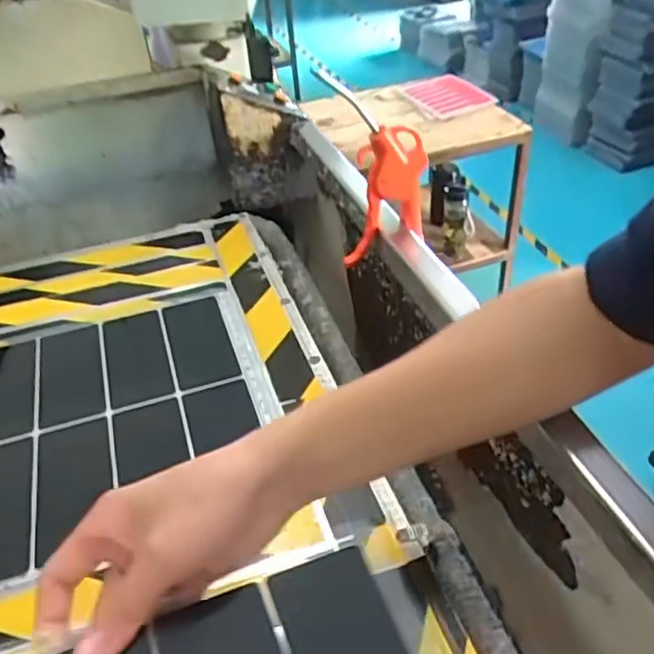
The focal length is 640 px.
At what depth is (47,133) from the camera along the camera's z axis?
3.136ft

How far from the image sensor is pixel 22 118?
92.3 cm

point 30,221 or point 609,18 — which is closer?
point 30,221

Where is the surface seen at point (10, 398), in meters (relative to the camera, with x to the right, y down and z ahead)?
(-0.317, 0.071, 0.646)

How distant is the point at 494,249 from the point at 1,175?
1.34 meters

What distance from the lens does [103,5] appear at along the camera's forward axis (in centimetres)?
184.1

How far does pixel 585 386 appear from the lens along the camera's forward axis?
0.40m

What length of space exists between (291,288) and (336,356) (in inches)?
5.06

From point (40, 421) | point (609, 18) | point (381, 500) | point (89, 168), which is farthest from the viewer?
point (609, 18)

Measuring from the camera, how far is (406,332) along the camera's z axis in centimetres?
70.4

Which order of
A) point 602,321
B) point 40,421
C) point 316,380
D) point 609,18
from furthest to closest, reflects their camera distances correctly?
point 609,18 → point 40,421 → point 316,380 → point 602,321

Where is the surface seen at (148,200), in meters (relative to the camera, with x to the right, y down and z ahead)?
(-0.295, -0.208, 1.064)

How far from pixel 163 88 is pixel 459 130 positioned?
3.258 ft

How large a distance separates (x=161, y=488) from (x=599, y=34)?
2.55 metres

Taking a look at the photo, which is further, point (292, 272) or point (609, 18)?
point (609, 18)

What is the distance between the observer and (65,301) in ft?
2.32

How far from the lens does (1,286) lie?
731 millimetres

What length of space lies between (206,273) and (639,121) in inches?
90.09

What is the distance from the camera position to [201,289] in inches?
27.58

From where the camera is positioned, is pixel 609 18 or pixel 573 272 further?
pixel 609 18

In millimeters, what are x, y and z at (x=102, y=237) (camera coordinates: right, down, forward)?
(-371, -147, 1063)

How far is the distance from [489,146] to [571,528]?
1420 mm

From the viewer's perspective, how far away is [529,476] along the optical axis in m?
0.51
